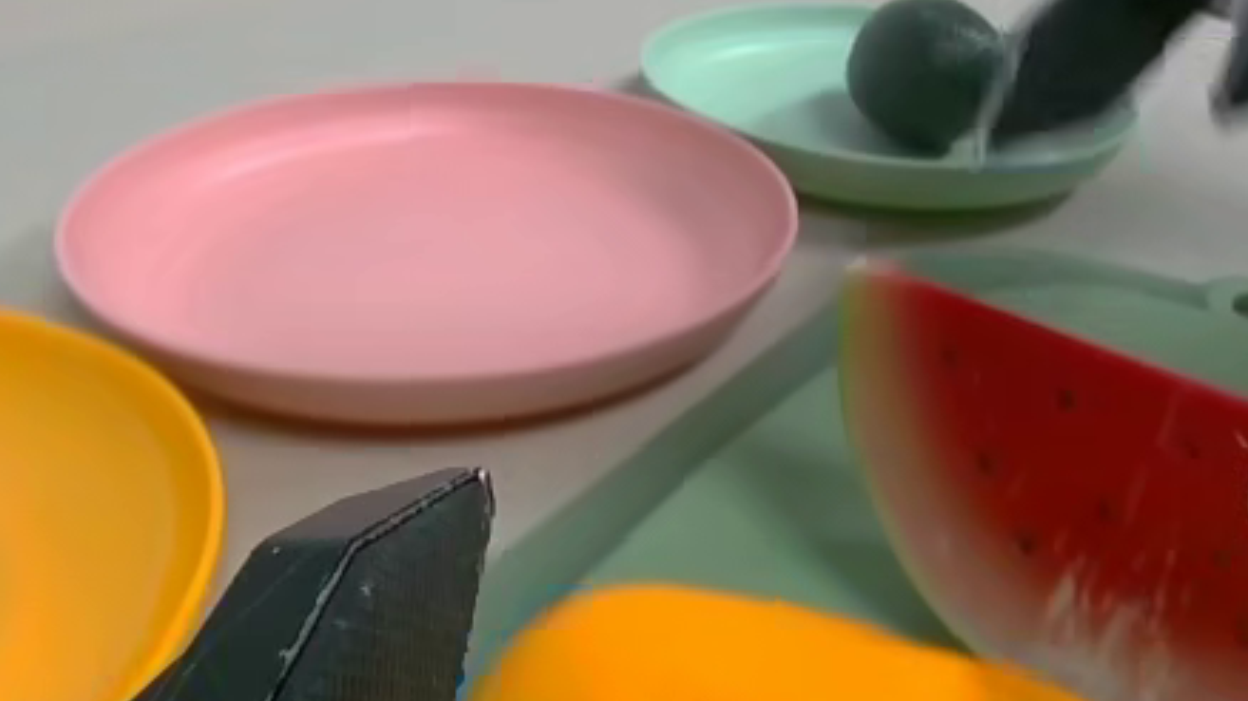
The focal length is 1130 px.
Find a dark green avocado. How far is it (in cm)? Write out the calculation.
Position in the image: (924, 52)
Edge pixels: (888, 135), (955, 0)
Size in pixels = √((955 - 888)² + (135 - 0)²) = 151 px
Physical size ≈ 5.2 cm
Distance = focal length × physical size / size in pixels = 1130 × 5.2 / 151 = 38.9 cm
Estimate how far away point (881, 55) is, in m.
0.397
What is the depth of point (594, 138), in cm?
37.8
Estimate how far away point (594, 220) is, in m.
0.350
